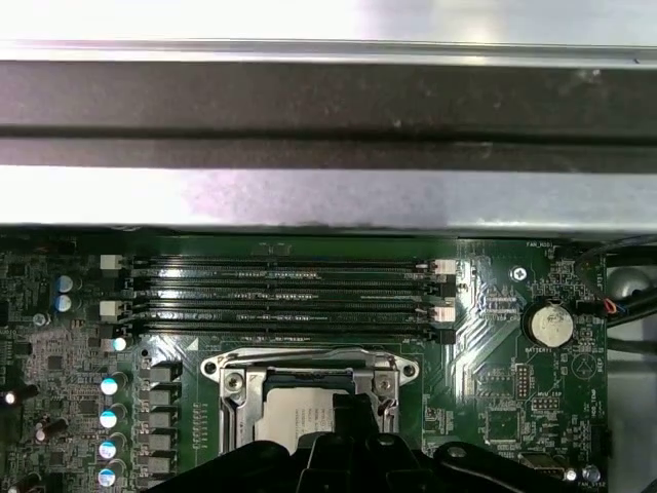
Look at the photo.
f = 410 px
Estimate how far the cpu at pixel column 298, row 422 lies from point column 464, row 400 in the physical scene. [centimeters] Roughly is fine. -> around 8 centimeters
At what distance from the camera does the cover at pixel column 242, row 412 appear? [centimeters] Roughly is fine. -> around 19 centimeters
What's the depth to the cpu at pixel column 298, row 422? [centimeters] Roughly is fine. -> around 18 centimeters
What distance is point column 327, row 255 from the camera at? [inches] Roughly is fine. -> around 8 inches
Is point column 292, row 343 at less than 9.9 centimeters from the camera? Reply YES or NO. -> NO
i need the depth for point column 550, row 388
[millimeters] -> around 193 millimeters
